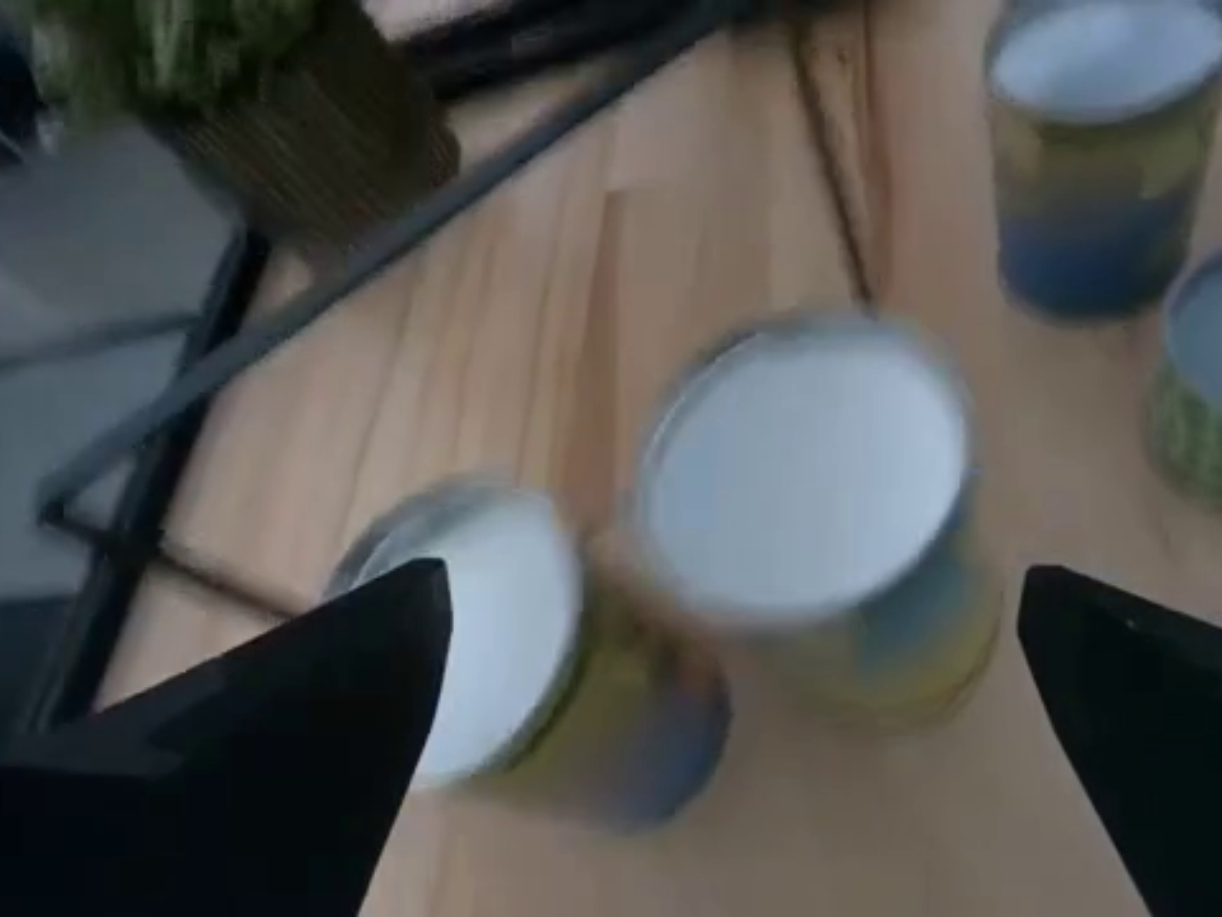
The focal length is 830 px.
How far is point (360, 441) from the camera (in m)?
0.426
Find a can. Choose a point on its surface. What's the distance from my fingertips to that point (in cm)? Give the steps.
Where the fingertips would meet: pixel (756, 609), depth ≈ 11.0 cm
Can: pixel (1108, 67), depth ≈ 23.1 cm
Ahead = object depth − fingertip depth = 23.1 − 11.0 = 12.1 cm
Right of the fingertips ≈ 11.1 cm
Down from the fingertips ≈ -13.2 cm
Distance = √(ahead² + right² + down²) = √(12.1² + 11.1² + (-13.2)²) = 21.1 cm
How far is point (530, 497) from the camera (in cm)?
17.8
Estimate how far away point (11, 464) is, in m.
2.151
